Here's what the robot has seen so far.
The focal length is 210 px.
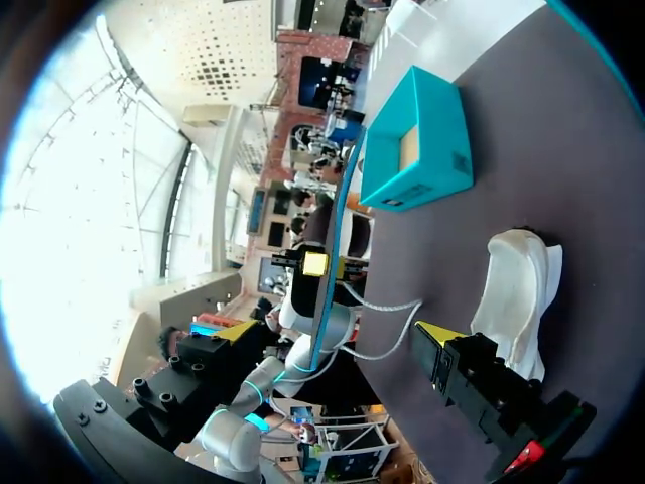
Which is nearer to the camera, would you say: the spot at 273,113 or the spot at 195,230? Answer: the spot at 273,113
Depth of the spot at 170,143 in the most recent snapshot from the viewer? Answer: roughly 4.99 m
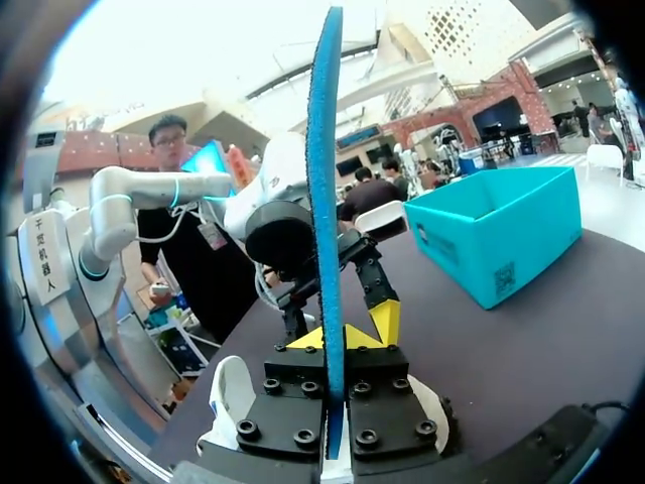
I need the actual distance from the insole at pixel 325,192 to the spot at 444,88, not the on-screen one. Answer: roughly 6.93 m
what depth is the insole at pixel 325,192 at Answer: roughly 0.06 m
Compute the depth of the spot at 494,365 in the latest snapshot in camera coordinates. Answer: roughly 0.16 m
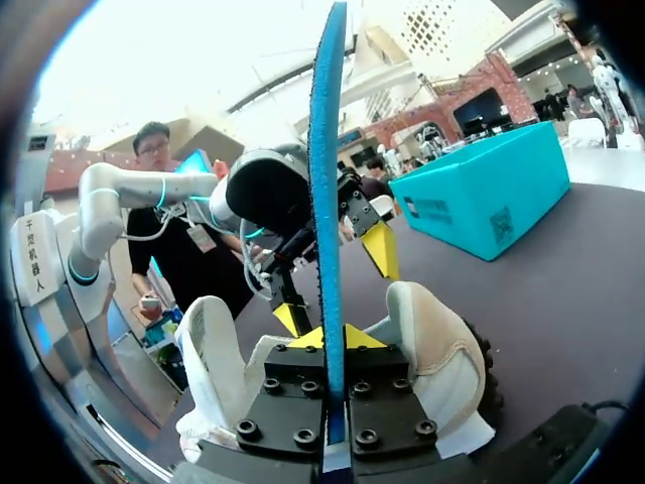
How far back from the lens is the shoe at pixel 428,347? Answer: roughly 0.08 m
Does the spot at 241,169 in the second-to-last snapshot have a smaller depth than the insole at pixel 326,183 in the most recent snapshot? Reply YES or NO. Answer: NO
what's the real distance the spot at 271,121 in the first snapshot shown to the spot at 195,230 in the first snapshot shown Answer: roughly 4.58 m
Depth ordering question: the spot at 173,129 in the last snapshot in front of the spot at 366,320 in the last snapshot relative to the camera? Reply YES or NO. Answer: NO
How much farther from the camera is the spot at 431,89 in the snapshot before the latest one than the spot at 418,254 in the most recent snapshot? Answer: 4.23 m
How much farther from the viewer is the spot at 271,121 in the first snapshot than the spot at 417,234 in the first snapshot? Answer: roughly 5.05 m
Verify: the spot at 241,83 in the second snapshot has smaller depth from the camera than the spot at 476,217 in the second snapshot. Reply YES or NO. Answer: NO
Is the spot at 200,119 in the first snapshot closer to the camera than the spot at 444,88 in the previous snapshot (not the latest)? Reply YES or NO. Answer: NO
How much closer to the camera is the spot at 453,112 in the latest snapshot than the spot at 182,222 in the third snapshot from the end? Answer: 1.65 m
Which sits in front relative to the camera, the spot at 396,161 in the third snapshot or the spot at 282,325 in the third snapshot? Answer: the spot at 282,325 in the third snapshot
